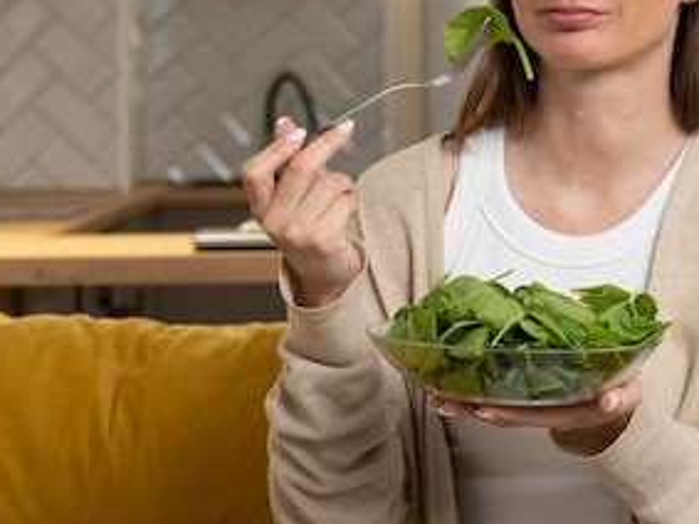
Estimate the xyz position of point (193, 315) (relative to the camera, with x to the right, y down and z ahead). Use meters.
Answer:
(-0.42, 0.14, 5.78)

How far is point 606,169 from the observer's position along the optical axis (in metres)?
1.87

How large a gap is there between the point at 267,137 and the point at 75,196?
3.57 feet

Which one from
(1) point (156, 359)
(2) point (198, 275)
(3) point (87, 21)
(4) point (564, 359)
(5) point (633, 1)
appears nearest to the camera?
(4) point (564, 359)

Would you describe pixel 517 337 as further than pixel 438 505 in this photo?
No

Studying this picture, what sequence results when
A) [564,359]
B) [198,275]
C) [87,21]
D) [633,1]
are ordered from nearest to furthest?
[564,359] < [633,1] < [198,275] < [87,21]

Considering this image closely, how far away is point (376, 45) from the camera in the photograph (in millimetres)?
6489

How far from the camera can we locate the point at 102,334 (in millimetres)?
2278

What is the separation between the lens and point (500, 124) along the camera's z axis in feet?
6.36

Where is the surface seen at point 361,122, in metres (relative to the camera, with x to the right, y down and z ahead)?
(0.04, -0.42, 6.45)

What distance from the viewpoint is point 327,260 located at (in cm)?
165

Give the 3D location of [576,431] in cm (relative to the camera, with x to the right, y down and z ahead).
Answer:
(17, 13, 157)

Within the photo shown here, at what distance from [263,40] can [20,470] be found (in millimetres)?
4402

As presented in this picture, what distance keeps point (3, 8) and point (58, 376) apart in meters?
3.85

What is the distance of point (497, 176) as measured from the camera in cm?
189

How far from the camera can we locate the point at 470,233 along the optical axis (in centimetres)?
186

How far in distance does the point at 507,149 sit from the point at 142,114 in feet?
15.3

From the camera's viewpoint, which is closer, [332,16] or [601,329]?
[601,329]

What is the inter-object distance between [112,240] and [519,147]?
1.81 m

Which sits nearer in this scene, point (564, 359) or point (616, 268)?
point (564, 359)

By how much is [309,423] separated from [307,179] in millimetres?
235

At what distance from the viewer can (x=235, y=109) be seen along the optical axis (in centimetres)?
652

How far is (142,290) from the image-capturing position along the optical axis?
556 centimetres
